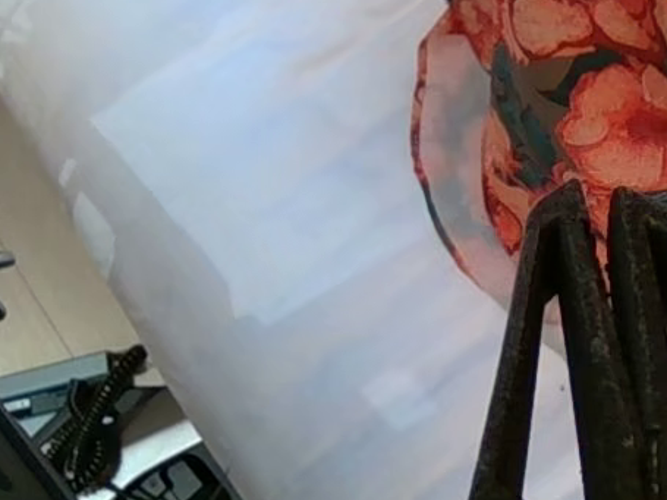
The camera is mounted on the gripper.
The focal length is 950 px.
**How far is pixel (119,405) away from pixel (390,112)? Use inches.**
Close to 24.8 in.

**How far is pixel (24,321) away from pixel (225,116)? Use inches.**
Close to 34.0 in.

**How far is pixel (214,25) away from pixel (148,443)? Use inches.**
Close to 22.4 in.

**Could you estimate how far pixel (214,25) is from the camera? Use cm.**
82.3 cm.

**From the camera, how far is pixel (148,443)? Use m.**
Around 1.191 m.

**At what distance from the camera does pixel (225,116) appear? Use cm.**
About 80.4 cm.

